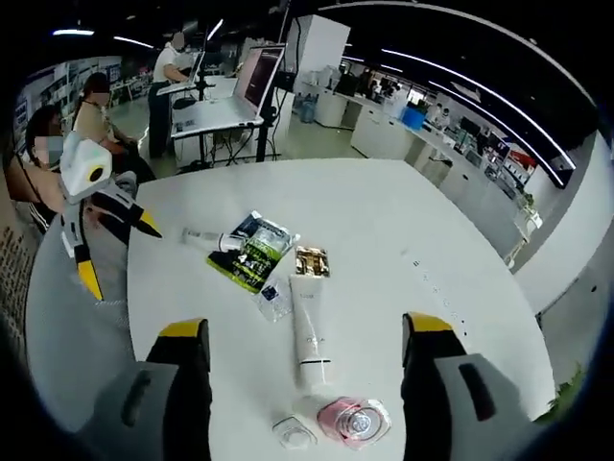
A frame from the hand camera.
white tube pixel:
(309, 331)
depth reading for point (137, 259):
28.2 cm.
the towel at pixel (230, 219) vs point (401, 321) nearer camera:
Towel not found.
